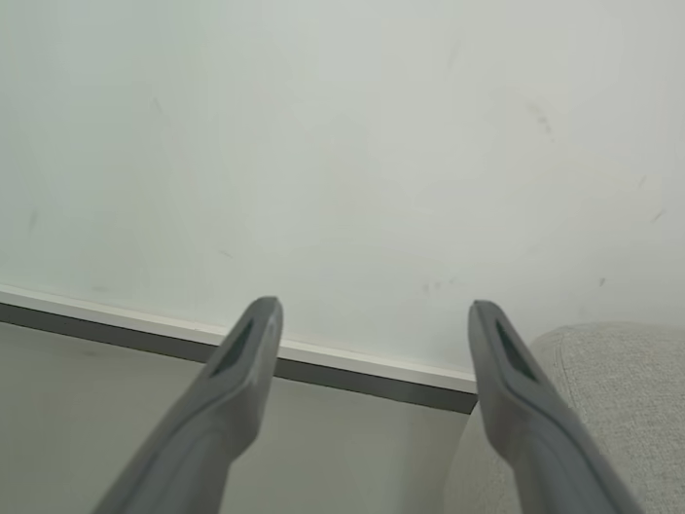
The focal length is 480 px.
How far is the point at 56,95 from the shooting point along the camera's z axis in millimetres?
600

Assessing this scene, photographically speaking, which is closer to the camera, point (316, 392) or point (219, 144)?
point (219, 144)

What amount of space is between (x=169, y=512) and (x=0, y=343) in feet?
2.79

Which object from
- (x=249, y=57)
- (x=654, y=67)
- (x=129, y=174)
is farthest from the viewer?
(x=129, y=174)

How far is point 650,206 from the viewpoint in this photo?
51.2 centimetres

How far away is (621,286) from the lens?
0.56 metres

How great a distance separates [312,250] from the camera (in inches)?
24.66

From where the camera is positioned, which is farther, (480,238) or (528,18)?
(480,238)

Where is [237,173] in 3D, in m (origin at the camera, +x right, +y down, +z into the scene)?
(-0.127, -0.101, 0.599)

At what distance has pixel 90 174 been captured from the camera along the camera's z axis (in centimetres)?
64.1

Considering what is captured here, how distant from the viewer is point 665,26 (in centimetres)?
43.7

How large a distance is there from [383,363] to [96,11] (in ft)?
1.80

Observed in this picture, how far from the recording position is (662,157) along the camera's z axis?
48.7 cm

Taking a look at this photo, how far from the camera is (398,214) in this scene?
580mm

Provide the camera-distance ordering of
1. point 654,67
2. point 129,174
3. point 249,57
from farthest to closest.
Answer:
point 129,174, point 249,57, point 654,67

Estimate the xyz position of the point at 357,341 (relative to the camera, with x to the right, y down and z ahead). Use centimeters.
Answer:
(2.1, 12.1, 67.9)

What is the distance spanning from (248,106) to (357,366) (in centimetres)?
37.5

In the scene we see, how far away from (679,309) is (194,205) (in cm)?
63.1

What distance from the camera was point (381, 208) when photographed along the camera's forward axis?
0.58 m

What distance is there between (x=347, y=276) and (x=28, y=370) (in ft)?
1.60

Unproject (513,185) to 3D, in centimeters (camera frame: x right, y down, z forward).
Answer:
(19.5, -8.2, 53.5)

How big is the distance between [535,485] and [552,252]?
0.55 metres

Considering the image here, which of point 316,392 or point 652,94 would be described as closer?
point 652,94
